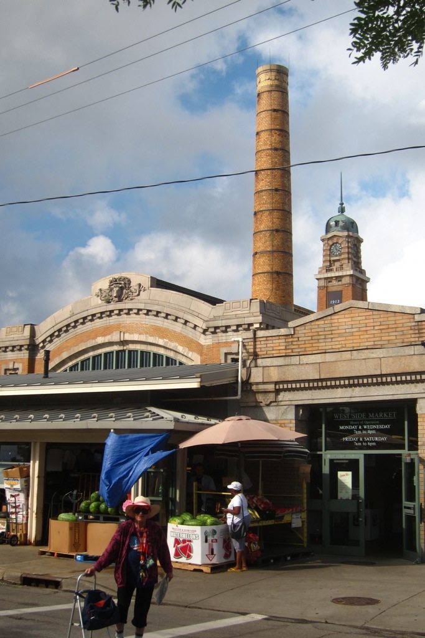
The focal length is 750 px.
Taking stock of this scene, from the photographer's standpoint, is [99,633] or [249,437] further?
[249,437]

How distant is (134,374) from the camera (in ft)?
60.8

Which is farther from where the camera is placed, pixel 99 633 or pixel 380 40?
pixel 99 633

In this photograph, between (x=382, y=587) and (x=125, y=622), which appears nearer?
(x=125, y=622)

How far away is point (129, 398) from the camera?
55.7 feet

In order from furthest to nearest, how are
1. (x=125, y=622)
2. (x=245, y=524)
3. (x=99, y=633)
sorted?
(x=245, y=524) → (x=99, y=633) → (x=125, y=622)

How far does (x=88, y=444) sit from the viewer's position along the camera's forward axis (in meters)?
17.1

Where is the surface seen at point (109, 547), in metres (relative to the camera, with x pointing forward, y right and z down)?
(7.04, -0.96, 2.15)

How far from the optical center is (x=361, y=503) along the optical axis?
1530 centimetres

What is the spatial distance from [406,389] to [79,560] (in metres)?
8.96

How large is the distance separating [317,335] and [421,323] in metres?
2.33

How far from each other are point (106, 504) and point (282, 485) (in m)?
4.03

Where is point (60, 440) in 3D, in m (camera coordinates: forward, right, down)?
(16.08, -3.25, 2.61)

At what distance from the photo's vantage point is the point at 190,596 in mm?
10906

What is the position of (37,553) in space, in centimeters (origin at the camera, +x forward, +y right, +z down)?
(1489, -347, 465)

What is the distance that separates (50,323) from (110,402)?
10.8 meters

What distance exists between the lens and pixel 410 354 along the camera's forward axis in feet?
48.5

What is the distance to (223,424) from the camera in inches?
552

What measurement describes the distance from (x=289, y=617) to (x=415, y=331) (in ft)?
23.8

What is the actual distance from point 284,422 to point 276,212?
901 inches

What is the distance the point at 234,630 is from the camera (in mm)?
8492

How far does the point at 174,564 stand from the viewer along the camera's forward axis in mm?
13297

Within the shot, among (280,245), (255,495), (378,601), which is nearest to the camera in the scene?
(378,601)
